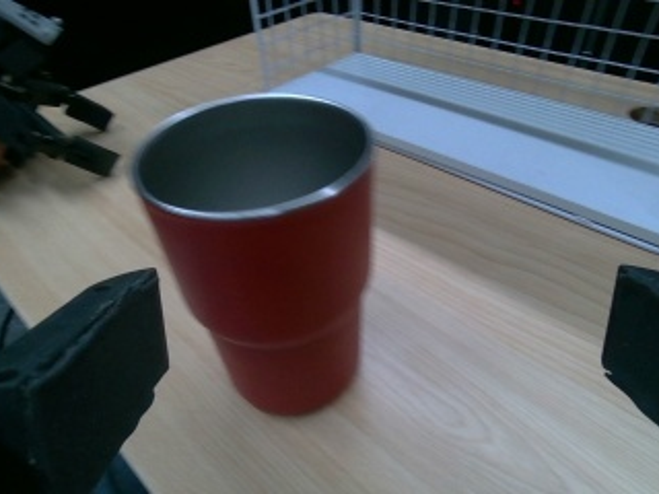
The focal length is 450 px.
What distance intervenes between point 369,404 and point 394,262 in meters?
0.10

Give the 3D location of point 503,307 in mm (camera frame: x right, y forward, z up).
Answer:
(104, 263, -36)

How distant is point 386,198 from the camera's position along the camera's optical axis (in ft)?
1.14

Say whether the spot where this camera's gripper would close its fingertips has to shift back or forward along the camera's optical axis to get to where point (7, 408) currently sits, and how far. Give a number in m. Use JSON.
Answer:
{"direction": "back", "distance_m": 0.059}

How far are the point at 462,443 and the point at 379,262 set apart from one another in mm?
125

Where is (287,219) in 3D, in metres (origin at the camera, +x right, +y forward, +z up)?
(-0.013, 0.138, 0.009)

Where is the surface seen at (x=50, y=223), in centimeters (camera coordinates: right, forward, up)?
(-21.4, 34.8, 1.8)

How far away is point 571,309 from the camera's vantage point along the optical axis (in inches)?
10.22

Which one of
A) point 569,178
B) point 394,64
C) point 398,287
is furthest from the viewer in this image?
point 394,64

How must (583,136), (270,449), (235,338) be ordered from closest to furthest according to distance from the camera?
(235,338) → (270,449) → (583,136)

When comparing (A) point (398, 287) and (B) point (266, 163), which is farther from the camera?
(A) point (398, 287)

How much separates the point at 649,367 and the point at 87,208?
382 mm

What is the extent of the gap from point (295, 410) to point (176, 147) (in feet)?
0.43

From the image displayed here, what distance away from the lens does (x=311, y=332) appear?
174mm

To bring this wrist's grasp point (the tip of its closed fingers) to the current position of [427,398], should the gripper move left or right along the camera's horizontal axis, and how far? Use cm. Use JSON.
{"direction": "right", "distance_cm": 3.7}

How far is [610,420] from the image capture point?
209mm

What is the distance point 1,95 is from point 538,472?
43.1cm

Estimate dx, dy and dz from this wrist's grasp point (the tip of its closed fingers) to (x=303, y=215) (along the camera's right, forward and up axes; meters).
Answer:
(-0.020, 0.027, 0.016)

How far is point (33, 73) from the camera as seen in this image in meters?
0.38

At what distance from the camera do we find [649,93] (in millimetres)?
464

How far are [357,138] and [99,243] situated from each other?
23.6 cm

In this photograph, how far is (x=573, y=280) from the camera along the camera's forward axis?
275 millimetres

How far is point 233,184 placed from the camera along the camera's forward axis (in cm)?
21.1

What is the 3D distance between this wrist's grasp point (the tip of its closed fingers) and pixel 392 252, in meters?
0.19

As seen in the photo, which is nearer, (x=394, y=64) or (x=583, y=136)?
(x=583, y=136)

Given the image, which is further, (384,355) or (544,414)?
(384,355)

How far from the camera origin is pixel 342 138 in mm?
188
